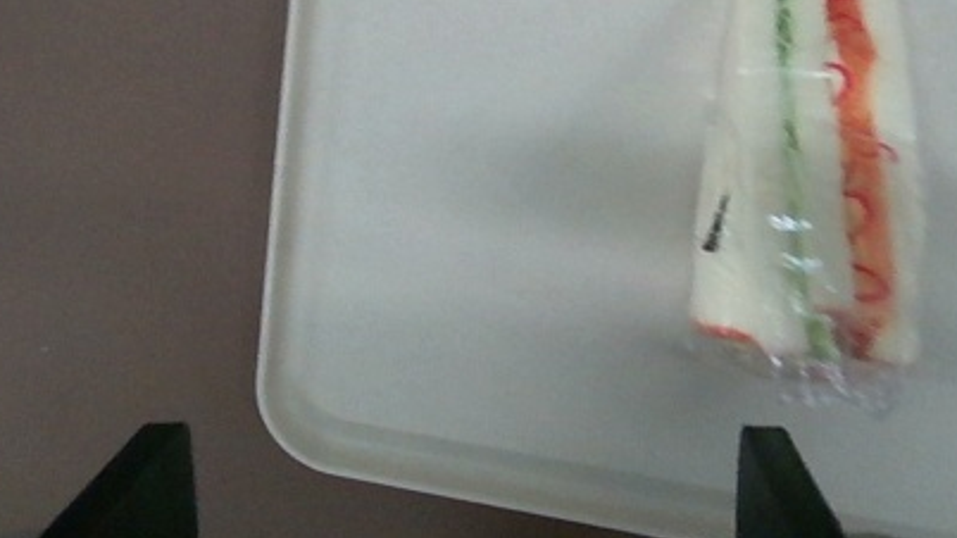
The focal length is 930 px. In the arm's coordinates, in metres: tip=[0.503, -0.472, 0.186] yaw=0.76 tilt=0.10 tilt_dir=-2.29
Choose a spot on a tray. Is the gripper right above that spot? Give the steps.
Tray: pixel (491, 155)
Going straight down, the gripper lands at: (558, 195)
Gap right in the image ≈ -0.025 m
Gap up in the image ≈ 0.014 m
Image right, in the arm's axes = (cos(yaw), sin(yaw)) = (cos(0.76), sin(0.76)) = (0.725, 0.689)
Image up, in the arm's axes = (-sin(yaw), cos(yaw)) = (-0.689, 0.725)
Move = gap right * image right + gap up * image up = -0.025 * (0.725, 0.689) + 0.014 * (-0.689, 0.725) = (-0.028, -0.007) m
Target = tip + move = (0.503, -0.472) + (-0.028, -0.007) = (0.475, -0.479) m
Length of the move = sqrt((-0.028)^2 + (-0.007)^2) = 0.029 m
Lined up (within 0.02 m)? 0.029 >= 0.02, so no
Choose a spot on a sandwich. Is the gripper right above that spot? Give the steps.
Sandwich: pixel (817, 165)
Going straight down, the gripper lands at: (558, 195)
Gap right in the image ≈ 0.081 m
Gap up in the image ≈ 0.025 m
Image right, in the arm's axes = (cos(yaw), sin(yaw)) = (cos(0.76), sin(0.76)) = (0.725, 0.689)
Image up, in the arm's axes = (-sin(yaw), cos(yaw)) = (-0.689, 0.725)
Move = gap right * image right + gap up * image up = 0.081 * (0.725, 0.689) + 0.025 * (-0.689, 0.725) = (0.041, 0.074) m
Target = tip + move = (0.503, -0.472) + (0.041, 0.074) = (0.544, -0.398) m
Length of the move = sqrt(0.041^2 + 0.074^2) = 0.085 m
Lined up (within 0.02 m)? 0.085 >= 0.02, so no
